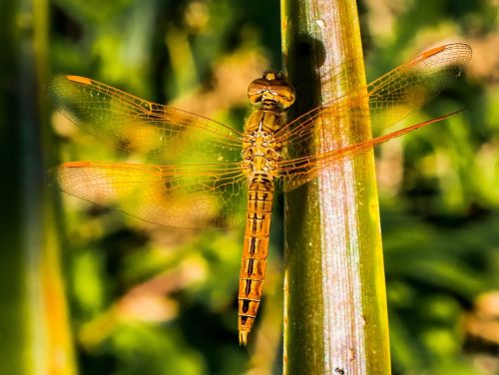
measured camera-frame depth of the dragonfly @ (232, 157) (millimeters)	95
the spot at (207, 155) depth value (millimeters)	96
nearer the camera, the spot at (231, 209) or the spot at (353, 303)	spot at (353, 303)
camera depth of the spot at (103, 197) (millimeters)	93
